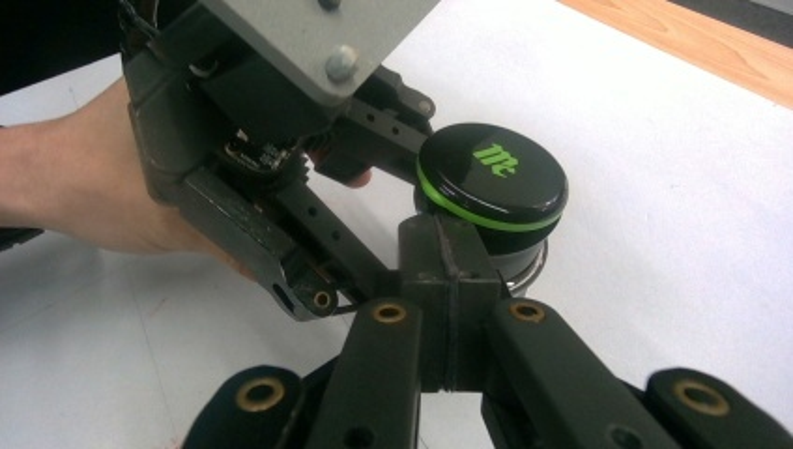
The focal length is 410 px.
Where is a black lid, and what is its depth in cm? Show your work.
Position in the image: (490, 176)
Edge pixels: (424, 143), (560, 210)
Size in pixels = sqrt((560 - 424)**2 + (210 - 143)**2) = 152 px
True size ~ 4.0 cm
Depth = focal length * true size / size in pixels = 410 * 4.0 / 152 = 10.8 cm
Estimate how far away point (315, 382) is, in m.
0.060
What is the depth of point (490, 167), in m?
0.108
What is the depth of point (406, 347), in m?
0.060
